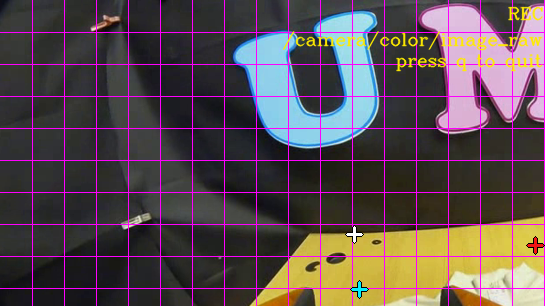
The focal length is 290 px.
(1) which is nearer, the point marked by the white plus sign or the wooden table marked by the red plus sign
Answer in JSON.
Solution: {"result": "wooden table marked by the red plus sign"}
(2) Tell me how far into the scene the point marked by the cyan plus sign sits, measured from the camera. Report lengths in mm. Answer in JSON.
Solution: {"result_mm": 528}
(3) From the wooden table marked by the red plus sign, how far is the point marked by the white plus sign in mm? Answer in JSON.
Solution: {"result_mm": 509}
